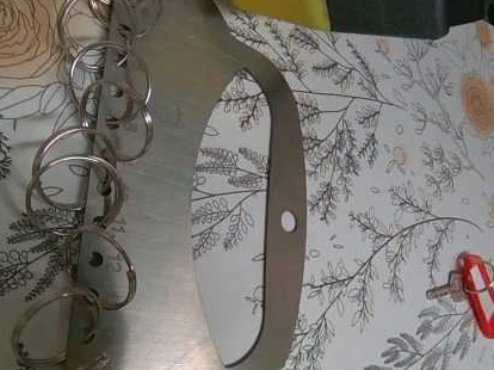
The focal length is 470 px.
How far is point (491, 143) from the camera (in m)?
0.279
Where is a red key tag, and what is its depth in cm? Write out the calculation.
Location: (476, 279)
Edge pixels: (474, 255), (489, 338)
Apparent span = √((489 − 474)² + (338 − 255)²) = 84 px
Physical span ≈ 4.5 cm
Depth = focal length × physical span ÷ apparent span = 470 × 4.5 ÷ 84 = 25.2 cm
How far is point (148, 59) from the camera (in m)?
0.147
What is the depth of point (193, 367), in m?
0.141
